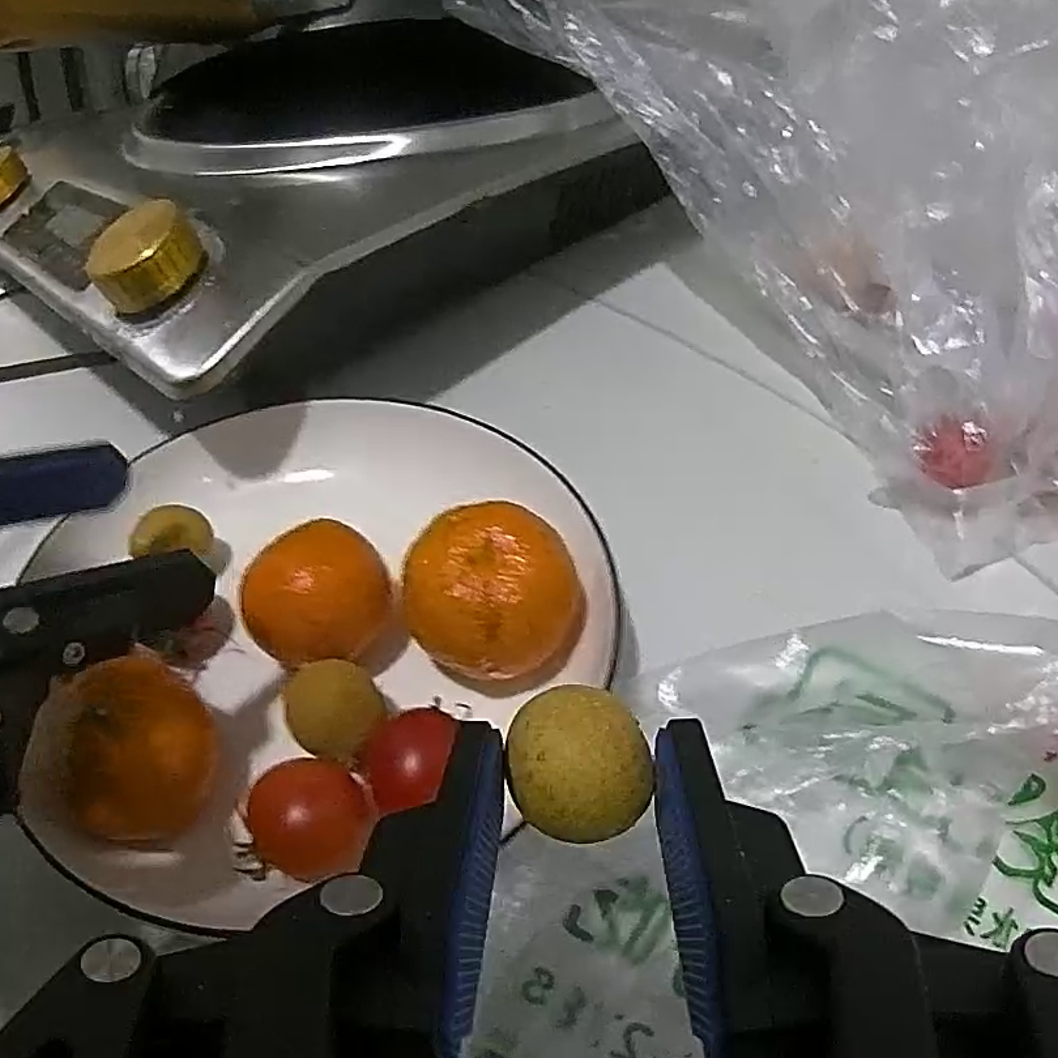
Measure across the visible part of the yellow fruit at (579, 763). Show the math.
True size ~ 2.5 cm
Edge pixels: (569, 685), (591, 843)
Size in pixels = sqrt((591 - 569)**2 + (843 - 685)**2) = 160 px
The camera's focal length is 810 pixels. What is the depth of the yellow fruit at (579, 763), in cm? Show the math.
Distance = focal length * true size / size in pixels = 810 * 2.5 / 160 = 12.7 cm
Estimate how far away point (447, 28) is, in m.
0.365
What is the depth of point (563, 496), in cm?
22.7
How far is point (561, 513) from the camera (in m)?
0.226
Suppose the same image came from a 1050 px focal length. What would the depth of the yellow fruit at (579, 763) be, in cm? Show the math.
Distance = focal length * true size / size in pixels = 1050 * 2.5 / 160 = 16.4 cm
